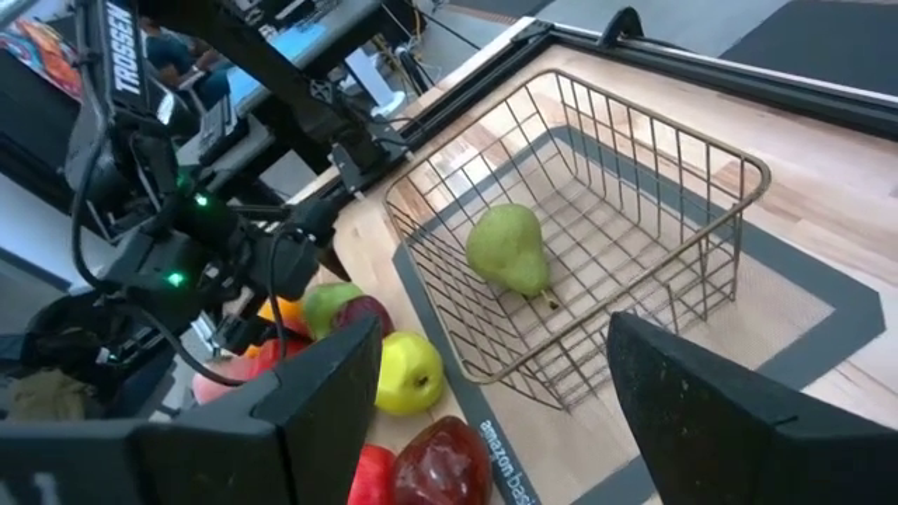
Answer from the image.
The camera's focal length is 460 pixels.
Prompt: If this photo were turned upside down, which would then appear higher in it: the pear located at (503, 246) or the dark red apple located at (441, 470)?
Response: The dark red apple

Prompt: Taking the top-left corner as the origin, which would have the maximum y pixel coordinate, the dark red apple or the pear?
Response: The dark red apple

